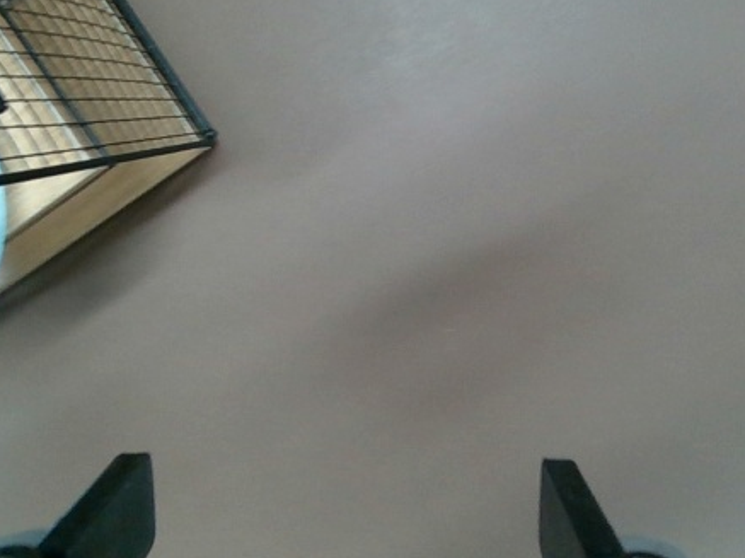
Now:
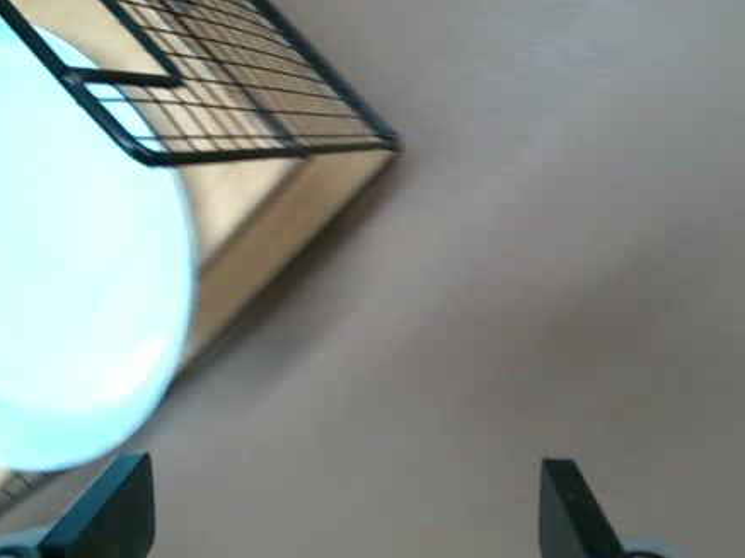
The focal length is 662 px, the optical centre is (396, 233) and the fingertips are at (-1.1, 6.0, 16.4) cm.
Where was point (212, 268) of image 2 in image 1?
[21, 235]
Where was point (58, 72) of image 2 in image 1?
out of view
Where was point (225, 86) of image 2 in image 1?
[49, 102]
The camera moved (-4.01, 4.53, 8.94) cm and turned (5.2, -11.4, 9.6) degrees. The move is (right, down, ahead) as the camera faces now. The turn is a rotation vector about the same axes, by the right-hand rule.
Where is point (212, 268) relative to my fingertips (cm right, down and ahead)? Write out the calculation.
Same point in image 1: (21, 235)
Lens distortion: small
With the camera's turn undone = (21, 235) rotated by (-5.2, 11.4, -9.6) degrees = (186, 340)
Parallax in y = 340 - 268 = 72 px
Pixels from centre = 340 - 233 = 107 px
Depth = (focal length * move down - pixels from centre * move ahead) / parallax = (662 * 4.53 - 107 * 8.94) / 72 = (2998.86 - 956.58) / 72 = 2042.28 / 72 = 28.4 cm
Right of the camera = (x - centre x) * depth / focal length = (212 - 396) * 28.4 / 662 = -7.9 cm
Down from the camera = (y - centre y) * depth / focal length = (268 - 233) * 28.4 / 662 = 1.5 cm
Offset = (right, down, depth) - fingertips = (-7.9, 1.5, 28.4) - (-1.1, 6.0, 16.4) = (-6.8, -4.5, 12.0) cm
Between the fingers? no
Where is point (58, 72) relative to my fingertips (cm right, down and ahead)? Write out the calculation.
Same point in image 1: out of view, so can't triangulate
Depth by eye ≈ 16.1 cm
Right of the camera = (x - centre x) * depth / focal length = (58 - 396) * 16.1 / 662 = -8.2 cm
Down from the camera = (y - centre y) * depth / focal length = (72 - 233) * 16.1 / 662 = -3.9 cm
Offset = (right, down, depth) - fingertips = (-8.2, -3.9, 16.1) - (-1.1, 6.0, 16.4) = (-7.1, -9.9, -0.3) cm
Between the fingers? no
